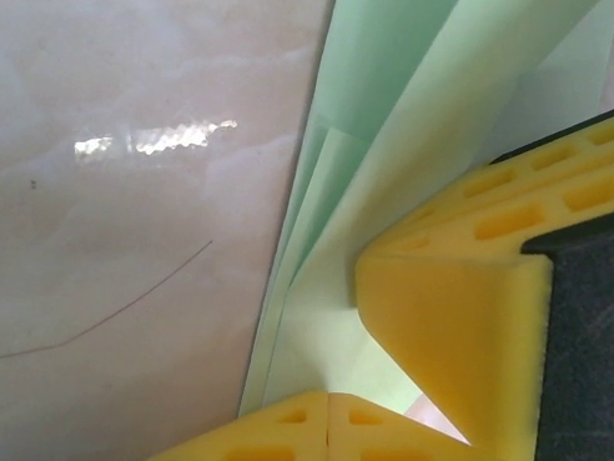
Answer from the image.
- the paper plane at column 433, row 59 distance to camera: 10 centimetres
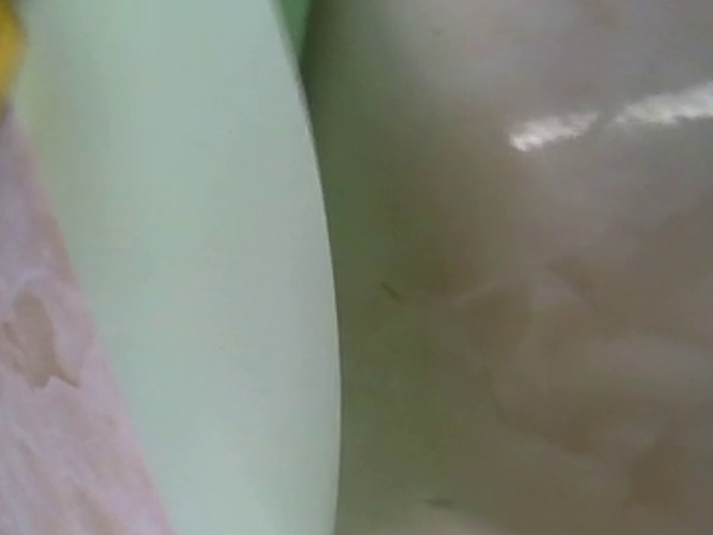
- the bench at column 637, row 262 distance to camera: 8 centimetres
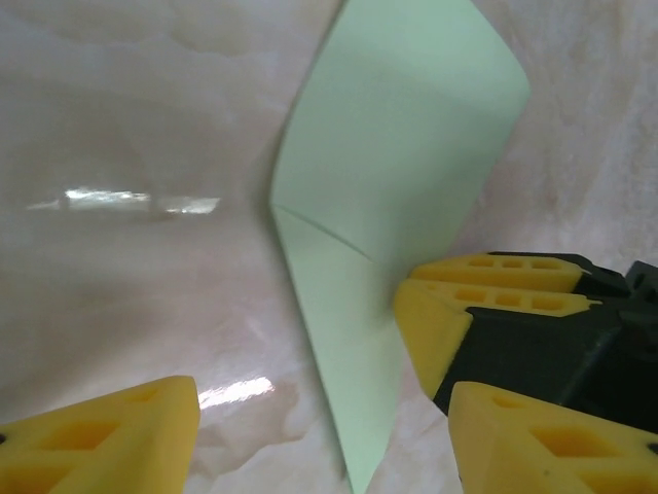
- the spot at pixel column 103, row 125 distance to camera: 9 centimetres
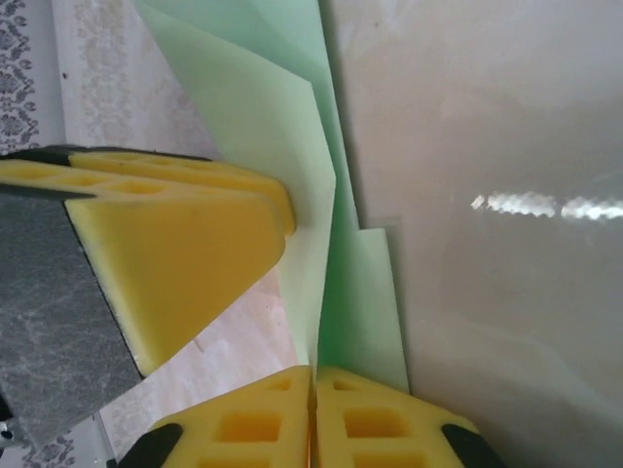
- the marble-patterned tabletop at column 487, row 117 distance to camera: 6 centimetres
